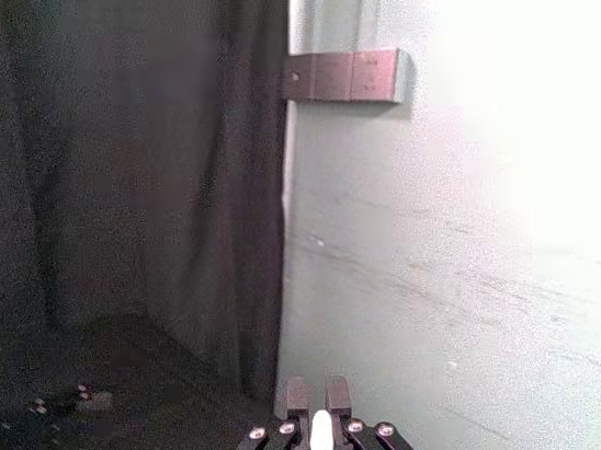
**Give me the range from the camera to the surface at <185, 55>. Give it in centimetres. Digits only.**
83.2

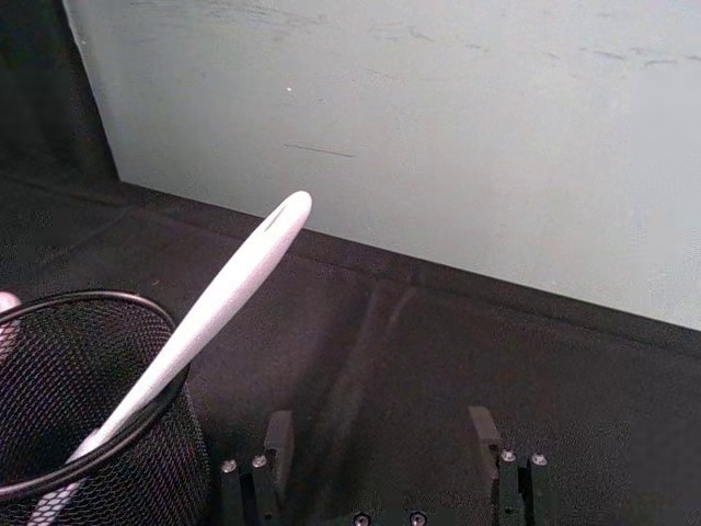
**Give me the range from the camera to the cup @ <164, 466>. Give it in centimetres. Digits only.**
17.7

